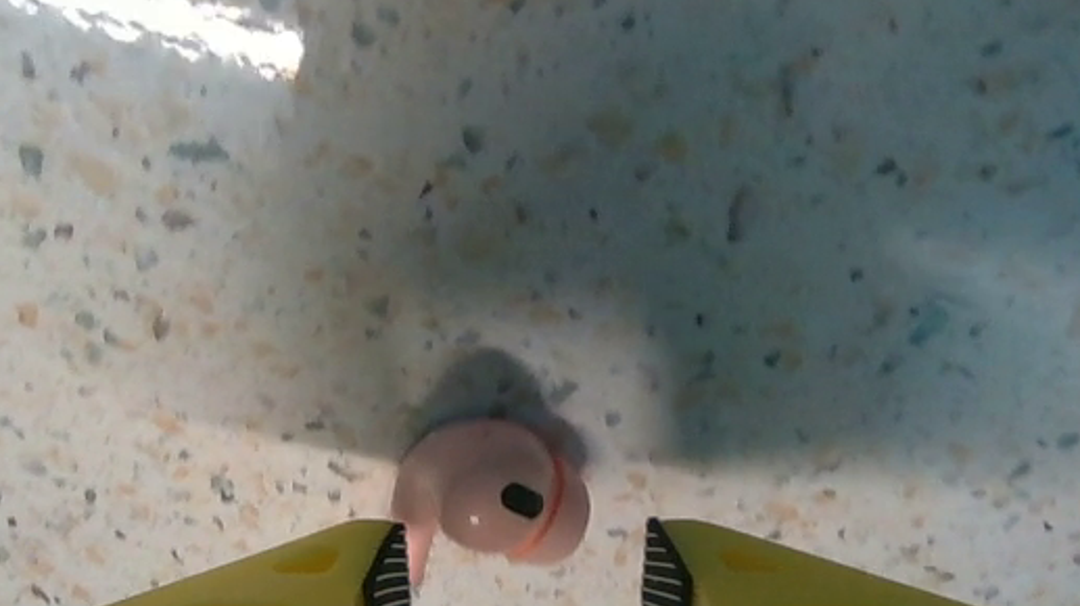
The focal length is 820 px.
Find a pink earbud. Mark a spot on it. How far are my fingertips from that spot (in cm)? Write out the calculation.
Where the fingertips would meet: pixel (524, 560), depth ≈ 9.3 cm
Pink earbud: pixel (479, 479), depth ≈ 9.4 cm
Ahead = object depth − fingertip depth = 9.4 − 9.3 = 0.1 cm
Right of the fingertips ≈ -0.5 cm
Down from the fingertips ≈ -0.9 cm
Straight-line distance = √(ahead² + right² + down²) = √(0.1² + (-0.5)² + (-0.9)²) = 1.0 cm
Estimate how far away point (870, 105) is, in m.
0.075
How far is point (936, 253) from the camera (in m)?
0.084
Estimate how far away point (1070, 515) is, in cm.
10.4
